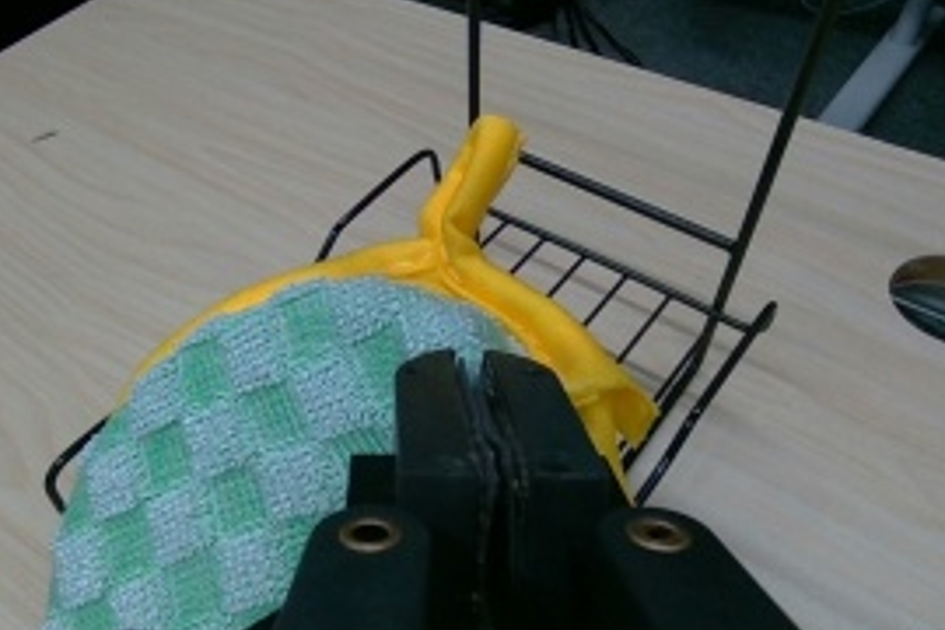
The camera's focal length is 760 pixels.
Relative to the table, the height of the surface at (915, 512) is 0 centimeters.
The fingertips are 15 centimeters off the table.
